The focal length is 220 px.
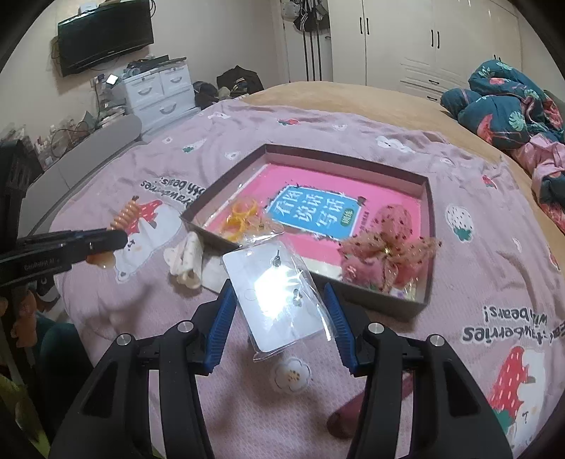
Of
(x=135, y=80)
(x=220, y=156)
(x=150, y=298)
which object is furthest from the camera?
(x=135, y=80)

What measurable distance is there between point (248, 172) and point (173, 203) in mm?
145

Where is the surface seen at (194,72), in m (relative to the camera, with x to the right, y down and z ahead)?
(-0.852, -1.571, 1.589)

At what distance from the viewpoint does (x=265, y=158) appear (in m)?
0.40

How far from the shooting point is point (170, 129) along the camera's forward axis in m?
1.28

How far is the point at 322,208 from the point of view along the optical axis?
0.972 feet

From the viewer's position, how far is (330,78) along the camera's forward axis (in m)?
2.50

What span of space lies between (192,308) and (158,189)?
0.29m

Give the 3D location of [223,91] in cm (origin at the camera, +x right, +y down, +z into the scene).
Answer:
(-53.4, -131.7, 167.7)

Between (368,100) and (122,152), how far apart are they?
1.42m

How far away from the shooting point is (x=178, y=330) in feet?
0.24

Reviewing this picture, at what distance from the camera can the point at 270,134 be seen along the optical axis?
1.612 ft

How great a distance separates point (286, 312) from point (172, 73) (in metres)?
1.72

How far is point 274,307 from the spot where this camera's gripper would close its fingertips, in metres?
0.03

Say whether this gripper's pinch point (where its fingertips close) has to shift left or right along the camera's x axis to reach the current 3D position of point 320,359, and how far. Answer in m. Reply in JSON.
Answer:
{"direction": "right", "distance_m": 0.034}

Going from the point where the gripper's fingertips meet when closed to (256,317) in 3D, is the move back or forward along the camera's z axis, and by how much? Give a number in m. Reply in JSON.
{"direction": "back", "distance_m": 0.029}

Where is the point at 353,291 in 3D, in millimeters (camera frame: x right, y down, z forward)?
(65, 53, 181)

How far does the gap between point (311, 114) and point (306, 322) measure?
63.2 centimetres

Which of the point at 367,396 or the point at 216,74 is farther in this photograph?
the point at 216,74

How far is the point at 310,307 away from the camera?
104 millimetres

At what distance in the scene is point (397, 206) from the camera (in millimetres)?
217

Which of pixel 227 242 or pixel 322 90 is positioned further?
pixel 322 90

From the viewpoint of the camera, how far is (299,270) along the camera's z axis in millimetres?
121

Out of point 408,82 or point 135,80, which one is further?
point 408,82

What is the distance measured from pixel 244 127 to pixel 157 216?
1.168 feet

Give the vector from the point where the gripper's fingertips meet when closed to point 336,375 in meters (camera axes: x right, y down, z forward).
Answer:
(0.046, 0.085, 0.022)

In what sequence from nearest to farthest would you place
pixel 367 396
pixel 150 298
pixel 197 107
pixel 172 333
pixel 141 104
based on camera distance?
pixel 367 396 < pixel 172 333 < pixel 150 298 < pixel 141 104 < pixel 197 107
